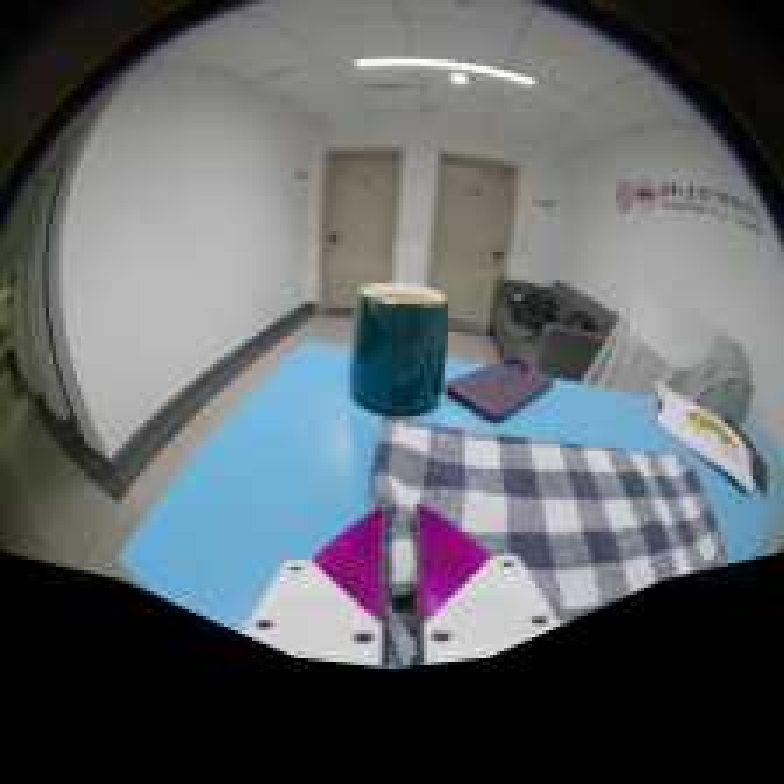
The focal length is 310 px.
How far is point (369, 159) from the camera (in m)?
2.870
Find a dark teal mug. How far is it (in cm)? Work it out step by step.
Position in the image: (400, 344)
Endpoints: (355, 350), (446, 350)
Apparent size = 446 - 355 = 91 px
Actual size: about 9.1 cm
Depth = focal length * actual size / apparent size = 310 * 9.1 / 91 = 31.0 cm
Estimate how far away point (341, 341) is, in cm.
297.6
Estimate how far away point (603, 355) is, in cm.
116.0
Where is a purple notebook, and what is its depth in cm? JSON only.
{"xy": [502, 390], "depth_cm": 36.0}
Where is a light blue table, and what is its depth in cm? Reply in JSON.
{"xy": [264, 456], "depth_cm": 24.5}
